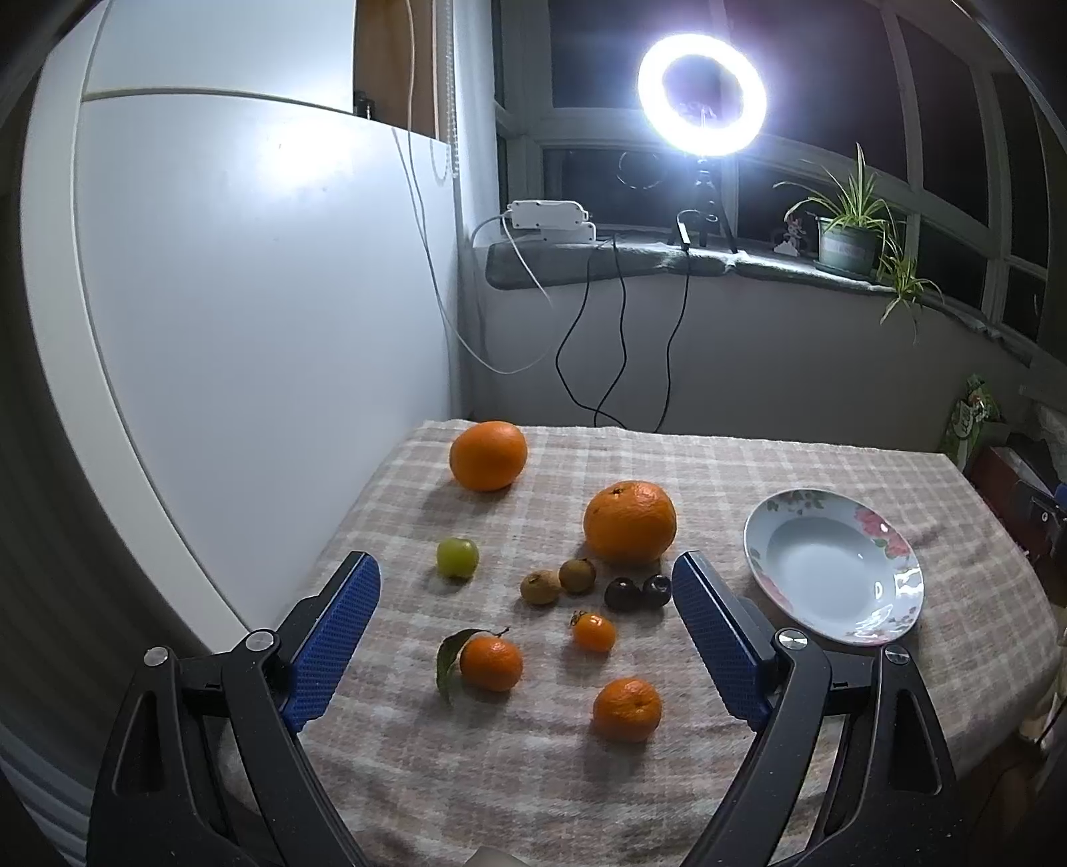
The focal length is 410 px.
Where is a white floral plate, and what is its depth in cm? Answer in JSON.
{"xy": [827, 561], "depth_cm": 27.7}
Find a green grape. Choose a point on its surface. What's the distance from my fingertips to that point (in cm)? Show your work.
Where the fingertips would meet: at (524, 549), depth ≈ 13.1 cm
Green grape: at (457, 555), depth ≈ 30.7 cm
Forward = object depth − fingertip depth = 30.7 − 13.1 = 17.6 cm
Right of the fingertips ≈ -5.2 cm
Down from the fingertips ≈ 5.2 cm
Straight-line distance = √(forward² + right² + down²) = √(17.6² + (-5.2)² + 5.2²) = 19.1 cm
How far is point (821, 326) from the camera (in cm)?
60.4
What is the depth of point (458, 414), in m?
0.753
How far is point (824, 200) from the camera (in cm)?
56.4
